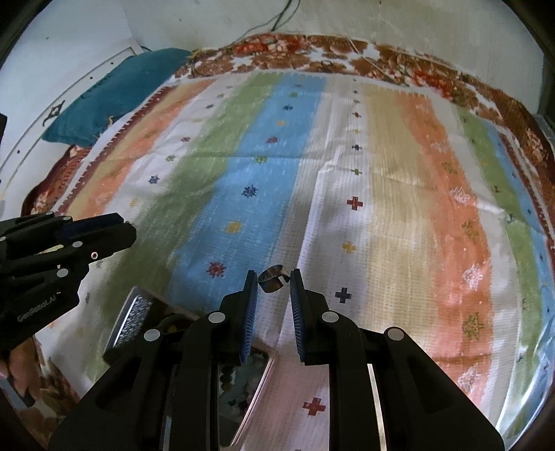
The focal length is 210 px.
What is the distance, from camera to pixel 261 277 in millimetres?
130

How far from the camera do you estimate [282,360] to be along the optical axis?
0.175 meters

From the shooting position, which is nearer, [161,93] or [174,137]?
[174,137]

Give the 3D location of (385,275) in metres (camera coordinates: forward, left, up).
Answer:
(0.207, -0.118, -0.053)

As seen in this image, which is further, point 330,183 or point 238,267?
point 330,183

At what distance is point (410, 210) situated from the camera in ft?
0.791

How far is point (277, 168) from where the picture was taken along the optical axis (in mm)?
303

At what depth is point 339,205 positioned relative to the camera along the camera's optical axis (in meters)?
0.256

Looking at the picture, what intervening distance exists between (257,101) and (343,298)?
1.423 feet

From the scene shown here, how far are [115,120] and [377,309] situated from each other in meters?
0.842

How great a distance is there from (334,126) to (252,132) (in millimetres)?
150

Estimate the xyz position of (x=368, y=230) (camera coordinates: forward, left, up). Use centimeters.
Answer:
(23.6, -10.8, -0.4)

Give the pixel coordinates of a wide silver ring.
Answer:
(273, 277)

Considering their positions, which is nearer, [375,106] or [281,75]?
[375,106]

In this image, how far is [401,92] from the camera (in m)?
0.429

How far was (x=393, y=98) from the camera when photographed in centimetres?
40.8

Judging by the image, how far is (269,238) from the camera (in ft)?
0.813

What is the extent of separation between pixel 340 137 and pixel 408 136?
0.144 metres

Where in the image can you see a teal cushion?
(114, 93)
